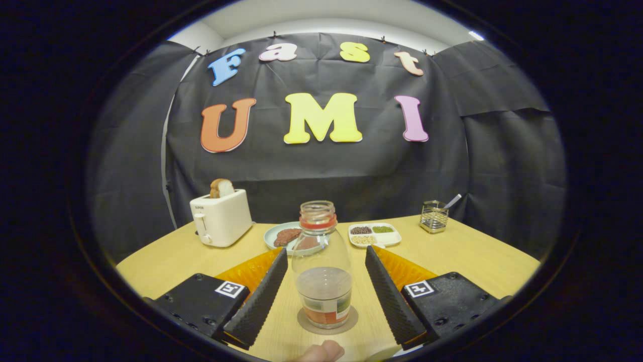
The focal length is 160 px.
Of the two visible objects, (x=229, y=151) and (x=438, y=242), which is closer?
(x=438, y=242)

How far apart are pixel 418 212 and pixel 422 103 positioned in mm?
683

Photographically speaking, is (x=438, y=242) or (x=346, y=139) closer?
(x=438, y=242)

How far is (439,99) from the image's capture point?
2.191 ft

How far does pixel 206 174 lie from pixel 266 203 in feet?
1.175

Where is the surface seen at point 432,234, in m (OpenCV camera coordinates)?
(0.360, 0.200, 0.435)

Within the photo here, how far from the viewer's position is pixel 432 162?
70.1 cm

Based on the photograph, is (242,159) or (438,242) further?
(242,159)

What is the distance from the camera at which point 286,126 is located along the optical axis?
0.652m

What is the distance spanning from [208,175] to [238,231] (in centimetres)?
39.9

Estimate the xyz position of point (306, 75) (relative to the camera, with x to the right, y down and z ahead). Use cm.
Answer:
(-10.0, -63.4, 64.1)

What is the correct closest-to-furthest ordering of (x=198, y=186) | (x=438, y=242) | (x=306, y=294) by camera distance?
(x=306, y=294)
(x=438, y=242)
(x=198, y=186)

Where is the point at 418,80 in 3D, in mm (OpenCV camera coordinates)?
(568, -726, 657)

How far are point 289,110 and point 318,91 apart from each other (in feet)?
0.599

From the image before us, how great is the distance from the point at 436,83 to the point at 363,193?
98.3cm

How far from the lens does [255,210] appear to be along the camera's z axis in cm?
66.6

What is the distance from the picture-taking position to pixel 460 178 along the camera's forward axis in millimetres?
713

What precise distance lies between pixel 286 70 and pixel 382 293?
0.974 meters

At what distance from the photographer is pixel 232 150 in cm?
63.4

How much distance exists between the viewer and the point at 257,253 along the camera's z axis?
15.00 inches

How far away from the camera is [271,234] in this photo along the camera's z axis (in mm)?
488

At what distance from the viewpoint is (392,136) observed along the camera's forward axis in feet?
2.216

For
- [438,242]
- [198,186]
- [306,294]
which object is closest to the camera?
[306,294]
